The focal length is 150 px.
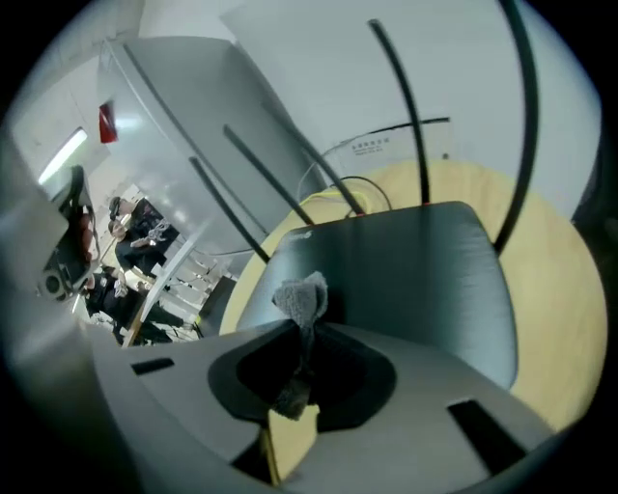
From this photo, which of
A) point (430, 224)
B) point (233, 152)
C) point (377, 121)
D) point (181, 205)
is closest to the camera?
point (430, 224)

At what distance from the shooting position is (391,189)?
253mm

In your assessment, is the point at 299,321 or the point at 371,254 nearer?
the point at 299,321

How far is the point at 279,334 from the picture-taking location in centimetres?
7.9

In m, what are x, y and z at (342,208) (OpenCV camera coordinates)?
(0.068, -0.074, 0.283)

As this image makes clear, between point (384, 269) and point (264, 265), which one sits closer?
point (384, 269)

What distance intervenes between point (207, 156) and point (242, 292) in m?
0.332

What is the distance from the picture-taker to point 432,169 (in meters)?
0.230

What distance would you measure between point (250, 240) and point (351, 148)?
1.256 ft

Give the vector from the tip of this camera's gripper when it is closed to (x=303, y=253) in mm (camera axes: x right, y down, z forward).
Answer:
(1, -44, 70)

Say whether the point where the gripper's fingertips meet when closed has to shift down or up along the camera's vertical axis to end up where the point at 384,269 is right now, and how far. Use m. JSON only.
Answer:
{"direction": "up", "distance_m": 0.034}

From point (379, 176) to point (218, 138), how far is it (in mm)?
422

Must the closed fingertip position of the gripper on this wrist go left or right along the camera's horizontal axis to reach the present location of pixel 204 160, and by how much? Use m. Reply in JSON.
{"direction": "left", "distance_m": 0.239}

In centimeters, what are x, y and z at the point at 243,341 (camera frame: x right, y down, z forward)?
(-3.4, 5.1, 6.5)

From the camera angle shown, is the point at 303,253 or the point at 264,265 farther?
the point at 264,265

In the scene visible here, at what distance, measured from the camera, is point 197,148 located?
0.252 m

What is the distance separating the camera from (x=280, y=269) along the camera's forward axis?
7.09 inches

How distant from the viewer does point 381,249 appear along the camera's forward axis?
123 mm

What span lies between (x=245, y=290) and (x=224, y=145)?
1.237 ft

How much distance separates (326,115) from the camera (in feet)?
1.052

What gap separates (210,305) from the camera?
0.778m

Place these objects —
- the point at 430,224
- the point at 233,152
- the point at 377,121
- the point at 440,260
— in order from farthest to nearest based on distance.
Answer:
the point at 233,152 → the point at 377,121 → the point at 430,224 → the point at 440,260

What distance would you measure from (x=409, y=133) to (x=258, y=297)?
44.9cm

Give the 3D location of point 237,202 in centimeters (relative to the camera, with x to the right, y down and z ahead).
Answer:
(-18.8, -11.5, 35.1)

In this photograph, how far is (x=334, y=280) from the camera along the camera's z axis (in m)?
0.127

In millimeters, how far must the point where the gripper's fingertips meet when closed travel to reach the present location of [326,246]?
81

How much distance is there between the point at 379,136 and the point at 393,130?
3.8 centimetres
